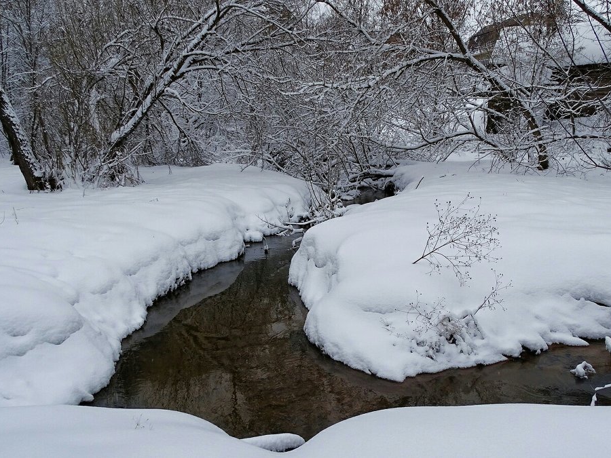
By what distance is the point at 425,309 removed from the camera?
5038 millimetres

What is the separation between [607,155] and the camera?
452 inches

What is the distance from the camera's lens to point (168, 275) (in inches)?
280

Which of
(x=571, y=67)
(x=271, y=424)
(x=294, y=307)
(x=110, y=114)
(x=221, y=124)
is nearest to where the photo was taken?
(x=271, y=424)

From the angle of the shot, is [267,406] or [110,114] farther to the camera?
[110,114]

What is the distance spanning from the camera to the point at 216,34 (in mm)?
11698

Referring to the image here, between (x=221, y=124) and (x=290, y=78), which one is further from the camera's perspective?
(x=221, y=124)

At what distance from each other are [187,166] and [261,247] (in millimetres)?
9363

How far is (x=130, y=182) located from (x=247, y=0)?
568 cm

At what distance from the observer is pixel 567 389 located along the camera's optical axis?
423 cm

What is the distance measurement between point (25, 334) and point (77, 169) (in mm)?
7464

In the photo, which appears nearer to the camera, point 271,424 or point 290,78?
point 271,424

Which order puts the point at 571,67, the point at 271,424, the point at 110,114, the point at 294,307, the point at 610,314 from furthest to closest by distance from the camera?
the point at 110,114 → the point at 571,67 → the point at 294,307 → the point at 610,314 → the point at 271,424

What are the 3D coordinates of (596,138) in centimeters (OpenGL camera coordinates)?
(573, 179, -846)

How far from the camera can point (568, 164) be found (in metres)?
11.2

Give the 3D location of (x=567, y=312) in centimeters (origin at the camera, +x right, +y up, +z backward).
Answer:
(304, -97, -501)

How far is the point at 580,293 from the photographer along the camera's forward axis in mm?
5017

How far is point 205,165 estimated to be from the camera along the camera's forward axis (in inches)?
680

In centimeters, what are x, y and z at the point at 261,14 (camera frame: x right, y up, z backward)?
(-107, 523, -1092)

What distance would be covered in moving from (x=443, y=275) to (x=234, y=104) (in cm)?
1070

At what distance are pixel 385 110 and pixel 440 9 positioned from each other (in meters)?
2.47

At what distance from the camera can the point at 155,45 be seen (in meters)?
12.5

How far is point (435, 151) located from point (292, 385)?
8644 mm
